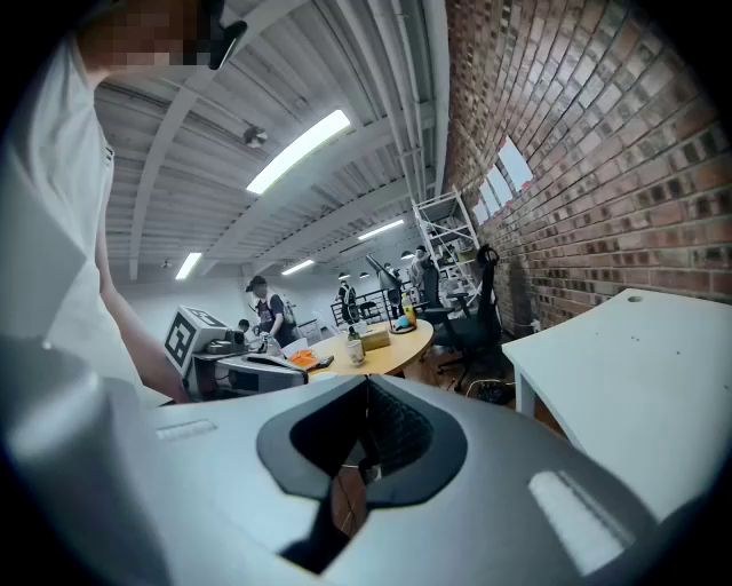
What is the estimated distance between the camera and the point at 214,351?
0.160 meters

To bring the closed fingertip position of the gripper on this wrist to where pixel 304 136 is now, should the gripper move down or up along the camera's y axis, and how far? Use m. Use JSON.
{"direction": "up", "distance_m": 1.358}

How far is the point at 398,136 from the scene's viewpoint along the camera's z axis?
156.4 centimetres

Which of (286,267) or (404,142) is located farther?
(286,267)

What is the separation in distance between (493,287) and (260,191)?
299.3 centimetres

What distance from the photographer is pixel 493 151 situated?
851 millimetres

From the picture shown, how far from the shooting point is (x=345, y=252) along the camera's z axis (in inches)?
194.68

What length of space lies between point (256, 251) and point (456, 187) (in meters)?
4.693

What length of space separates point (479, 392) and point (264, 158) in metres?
3.277

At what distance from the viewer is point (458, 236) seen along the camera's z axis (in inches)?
86.75

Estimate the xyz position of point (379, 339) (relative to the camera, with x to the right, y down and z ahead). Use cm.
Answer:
(5.9, 24.7, 86.6)

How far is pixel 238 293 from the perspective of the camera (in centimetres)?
415.6

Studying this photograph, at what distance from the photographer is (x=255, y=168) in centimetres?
172.4

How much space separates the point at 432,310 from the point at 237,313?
480.1 cm

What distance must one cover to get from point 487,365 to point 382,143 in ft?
9.036

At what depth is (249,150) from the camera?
1.416 meters

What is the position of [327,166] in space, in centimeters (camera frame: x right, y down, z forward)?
(-53.3, -166.5, 198.0)

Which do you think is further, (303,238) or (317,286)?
(317,286)

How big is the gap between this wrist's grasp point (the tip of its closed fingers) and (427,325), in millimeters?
969

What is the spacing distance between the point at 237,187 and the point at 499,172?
3004mm

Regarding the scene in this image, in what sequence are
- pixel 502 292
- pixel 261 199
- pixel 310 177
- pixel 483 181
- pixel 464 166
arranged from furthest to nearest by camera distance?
pixel 261 199, pixel 310 177, pixel 502 292, pixel 464 166, pixel 483 181

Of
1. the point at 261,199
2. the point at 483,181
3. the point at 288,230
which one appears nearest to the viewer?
the point at 483,181

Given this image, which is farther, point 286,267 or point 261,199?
point 286,267

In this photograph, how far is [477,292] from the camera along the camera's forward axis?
6.572 ft

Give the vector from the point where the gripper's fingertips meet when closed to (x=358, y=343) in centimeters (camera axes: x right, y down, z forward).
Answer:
(-3.3, 17.8, 63.0)

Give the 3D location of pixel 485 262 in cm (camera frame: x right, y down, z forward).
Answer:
(90.7, -22.0, 117.0)

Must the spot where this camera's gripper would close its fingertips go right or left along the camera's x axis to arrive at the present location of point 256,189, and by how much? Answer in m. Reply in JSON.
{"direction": "left", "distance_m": 1.169}
